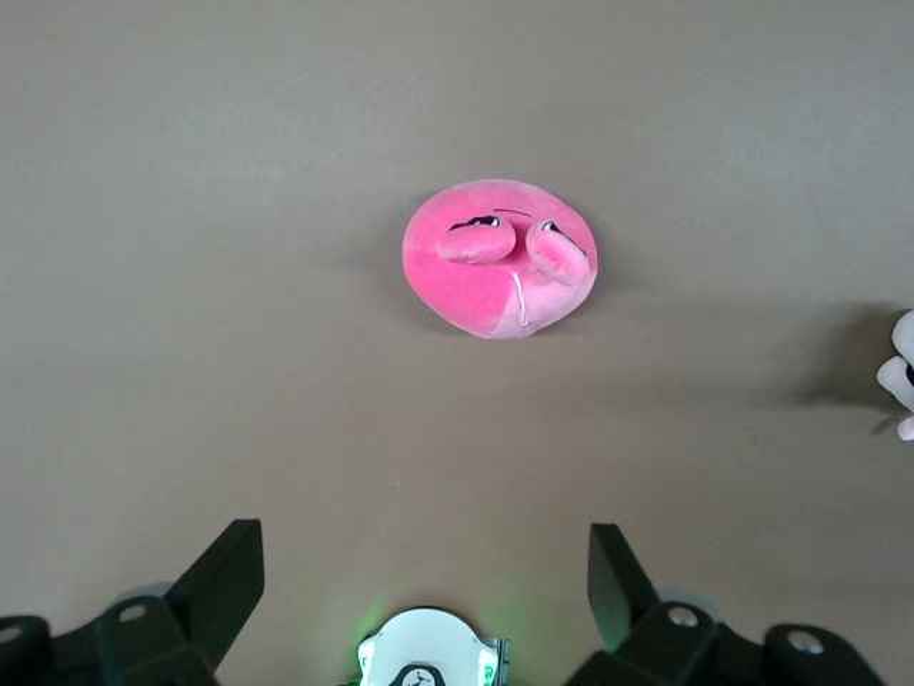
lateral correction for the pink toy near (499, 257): Right
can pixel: Not in view
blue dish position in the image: Blue dish not found
